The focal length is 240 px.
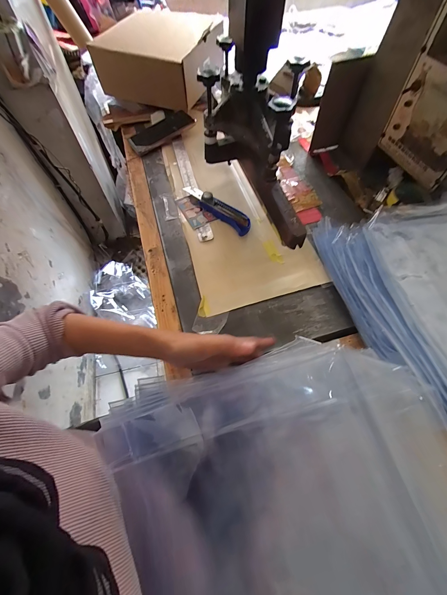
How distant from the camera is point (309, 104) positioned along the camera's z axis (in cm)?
68.0

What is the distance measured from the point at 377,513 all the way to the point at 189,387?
0.210 meters

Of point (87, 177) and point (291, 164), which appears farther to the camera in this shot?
point (87, 177)

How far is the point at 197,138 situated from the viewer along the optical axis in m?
0.601

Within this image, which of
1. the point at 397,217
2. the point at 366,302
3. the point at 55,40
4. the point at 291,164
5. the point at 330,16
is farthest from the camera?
the point at 55,40

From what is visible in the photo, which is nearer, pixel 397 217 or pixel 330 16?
pixel 397 217

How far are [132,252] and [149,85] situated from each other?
0.918 m

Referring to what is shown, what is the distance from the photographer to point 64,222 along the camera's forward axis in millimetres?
1150

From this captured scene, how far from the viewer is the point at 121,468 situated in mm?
257

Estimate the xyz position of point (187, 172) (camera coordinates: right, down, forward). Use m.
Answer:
(-0.079, -0.278, 0.542)

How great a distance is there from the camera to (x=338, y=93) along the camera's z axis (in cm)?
49.0

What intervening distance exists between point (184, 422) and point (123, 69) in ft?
2.769

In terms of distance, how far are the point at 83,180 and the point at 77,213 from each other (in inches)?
7.85

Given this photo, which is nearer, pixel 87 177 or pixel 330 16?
pixel 330 16

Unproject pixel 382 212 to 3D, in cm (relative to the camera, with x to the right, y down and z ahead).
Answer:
(26.1, -14.0, 40.2)

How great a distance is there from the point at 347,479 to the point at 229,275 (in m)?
0.301

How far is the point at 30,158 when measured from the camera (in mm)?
999

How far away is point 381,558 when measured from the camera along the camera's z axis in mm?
208

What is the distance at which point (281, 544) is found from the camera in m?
0.237

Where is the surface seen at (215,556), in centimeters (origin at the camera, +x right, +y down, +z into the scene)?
(-0.8, 25.8, 24.3)

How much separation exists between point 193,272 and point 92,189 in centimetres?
115.2

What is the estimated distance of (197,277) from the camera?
1.352ft

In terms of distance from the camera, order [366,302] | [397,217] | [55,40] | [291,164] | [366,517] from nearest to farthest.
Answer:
[366,517] → [366,302] → [397,217] → [291,164] → [55,40]
